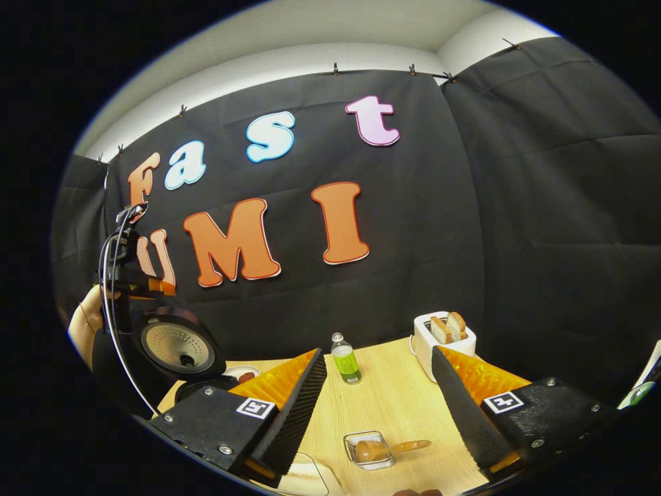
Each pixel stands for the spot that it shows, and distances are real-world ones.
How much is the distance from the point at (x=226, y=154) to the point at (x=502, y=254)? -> roughly 1117 mm
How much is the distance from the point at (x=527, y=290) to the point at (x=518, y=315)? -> roughly 126 mm
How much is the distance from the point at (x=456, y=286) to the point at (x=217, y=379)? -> roughly 903 mm
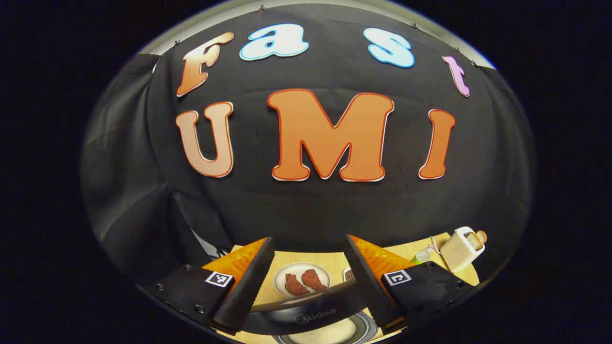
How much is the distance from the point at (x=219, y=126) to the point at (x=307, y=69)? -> roughly 342 mm
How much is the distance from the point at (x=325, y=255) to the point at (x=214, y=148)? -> roughly 656 mm
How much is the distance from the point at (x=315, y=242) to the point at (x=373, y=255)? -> roughly 572 mm
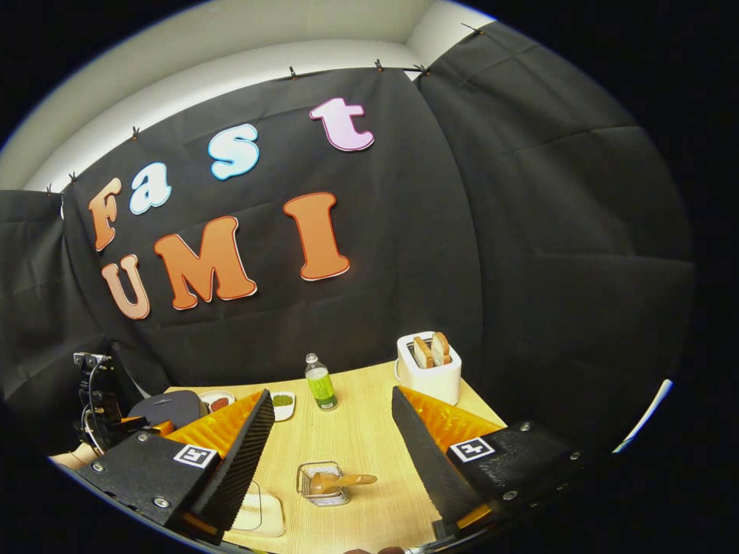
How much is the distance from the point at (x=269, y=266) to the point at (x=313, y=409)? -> roughly 518 mm
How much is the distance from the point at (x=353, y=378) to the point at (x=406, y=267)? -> roughly 448 mm
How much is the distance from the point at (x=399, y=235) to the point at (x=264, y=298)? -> roughly 499 mm
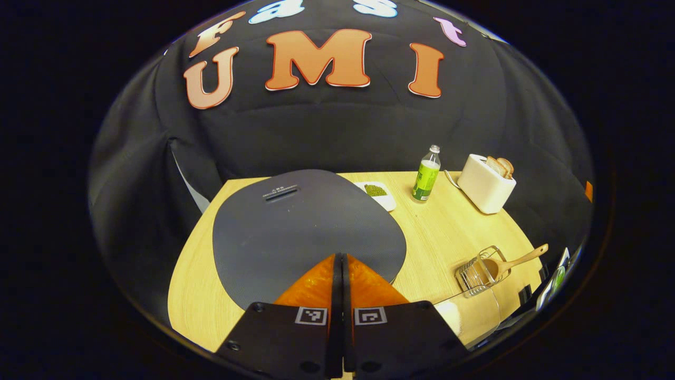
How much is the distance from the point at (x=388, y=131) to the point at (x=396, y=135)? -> roughly 41 mm
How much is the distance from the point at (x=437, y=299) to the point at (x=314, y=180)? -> roughly 347 mm
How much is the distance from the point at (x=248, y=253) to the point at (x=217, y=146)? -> roughly 718 mm
